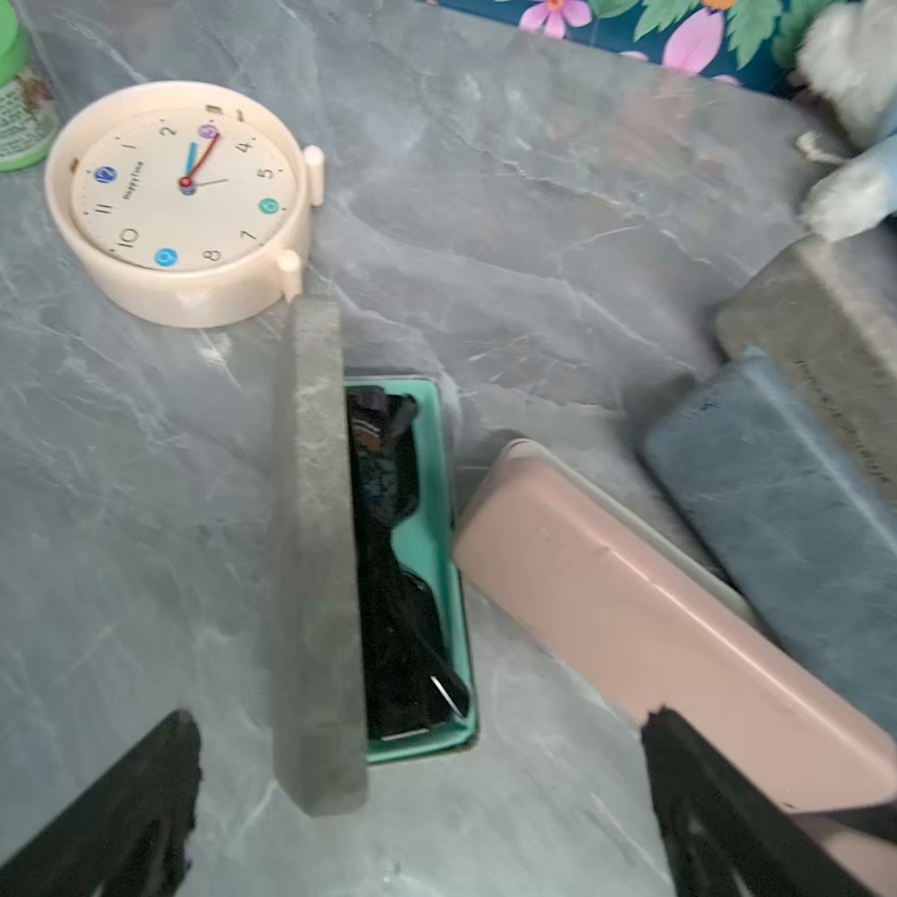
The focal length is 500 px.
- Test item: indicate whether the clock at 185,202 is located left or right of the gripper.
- left
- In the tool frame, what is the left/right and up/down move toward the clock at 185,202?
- 12.7 centimetres left; 7.8 centimetres up
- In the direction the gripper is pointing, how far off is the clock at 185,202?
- 21.9 centimetres
